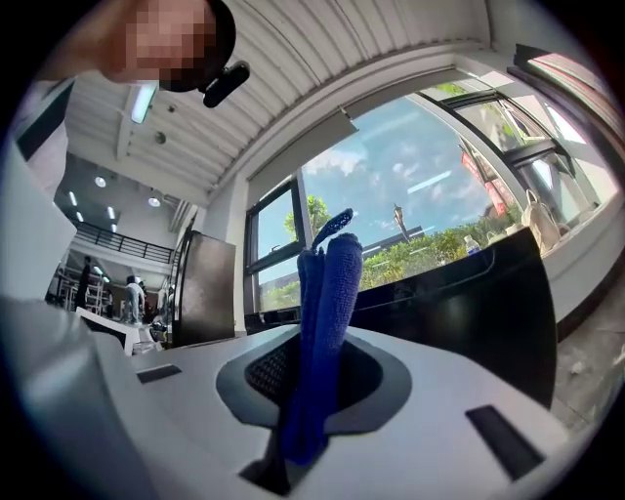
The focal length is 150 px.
Let me know the depth of the point at (341, 290).

approximately 7.9 centimeters

Tell me by how much the point at (232, 264) is farther from the camera than the blue cloth at (322, 323).

approximately 96.8 centimeters

The point at (251, 123) farther than the point at (354, 211) by?

approximately 50.3 centimeters

Would you say the point at (451, 221) or the point at (301, 187) is farther from the camera?

the point at (301, 187)

Could you estimate how far the point at (274, 139) is from the camera?

approximately 171.0 centimeters

How far off is the blue cloth at (322, 323) from the point at (451, 221)?

approximately 116.9 centimeters

